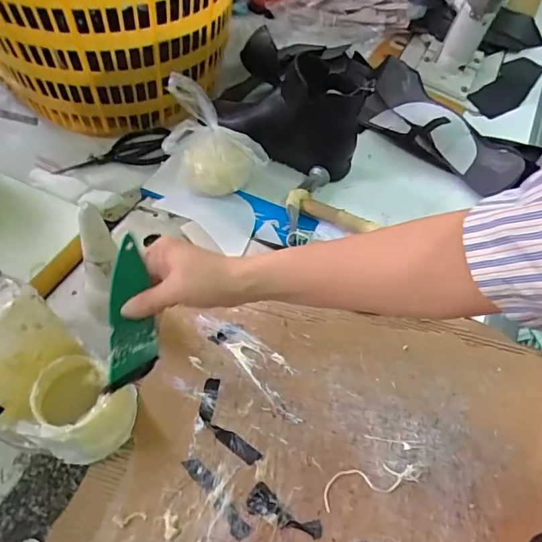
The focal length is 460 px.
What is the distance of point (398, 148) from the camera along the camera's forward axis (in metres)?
0.733

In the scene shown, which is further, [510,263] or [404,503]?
[404,503]

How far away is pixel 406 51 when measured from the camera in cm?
86.0

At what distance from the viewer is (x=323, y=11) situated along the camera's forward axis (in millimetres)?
950

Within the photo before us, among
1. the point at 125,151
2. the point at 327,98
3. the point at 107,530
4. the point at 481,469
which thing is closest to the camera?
the point at 107,530

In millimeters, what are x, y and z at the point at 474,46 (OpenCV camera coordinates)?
(362, -399, 826)

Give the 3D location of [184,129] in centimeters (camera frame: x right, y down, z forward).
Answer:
(-11.0, -18.1, 59.3)

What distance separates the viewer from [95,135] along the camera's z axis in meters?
0.768

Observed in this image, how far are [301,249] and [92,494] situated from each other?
27.6 cm

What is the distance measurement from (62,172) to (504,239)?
2.035 feet

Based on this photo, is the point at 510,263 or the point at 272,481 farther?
the point at 272,481

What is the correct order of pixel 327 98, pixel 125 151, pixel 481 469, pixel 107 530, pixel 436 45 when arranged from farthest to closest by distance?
1. pixel 436 45
2. pixel 125 151
3. pixel 327 98
4. pixel 481 469
5. pixel 107 530

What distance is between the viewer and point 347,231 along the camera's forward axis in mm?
621

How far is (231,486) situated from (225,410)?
0.227ft

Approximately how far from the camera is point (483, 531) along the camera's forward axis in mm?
400

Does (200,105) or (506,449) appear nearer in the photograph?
(506,449)

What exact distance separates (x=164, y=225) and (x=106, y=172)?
0.490 feet

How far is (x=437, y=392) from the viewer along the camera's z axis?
1.560 feet

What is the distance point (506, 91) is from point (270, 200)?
52.1cm

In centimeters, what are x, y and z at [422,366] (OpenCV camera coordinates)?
(16.1, 10.1, 49.2)

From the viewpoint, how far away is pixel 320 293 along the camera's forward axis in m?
0.373

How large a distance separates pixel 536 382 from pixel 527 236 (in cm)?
28.2

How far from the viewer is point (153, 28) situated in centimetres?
63.1
